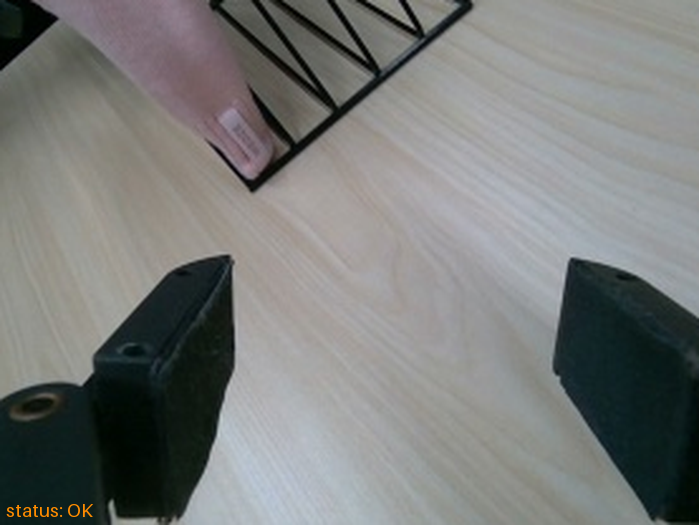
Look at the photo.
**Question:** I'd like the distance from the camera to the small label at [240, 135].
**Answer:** approx. 27.8 cm

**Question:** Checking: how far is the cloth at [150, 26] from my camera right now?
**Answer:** approx. 23.2 cm

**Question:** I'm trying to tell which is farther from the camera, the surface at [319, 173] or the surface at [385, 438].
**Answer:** the surface at [319, 173]

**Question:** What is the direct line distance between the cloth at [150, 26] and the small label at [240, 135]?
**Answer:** approx. 6.6 cm

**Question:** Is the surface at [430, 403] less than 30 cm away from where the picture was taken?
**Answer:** yes

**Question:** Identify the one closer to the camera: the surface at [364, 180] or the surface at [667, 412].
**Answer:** the surface at [667, 412]

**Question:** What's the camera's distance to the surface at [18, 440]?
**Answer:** approx. 6.0 cm

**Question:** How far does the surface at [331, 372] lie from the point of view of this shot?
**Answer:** approx. 23.5 cm

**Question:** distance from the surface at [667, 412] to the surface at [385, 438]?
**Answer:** approx. 15.3 cm

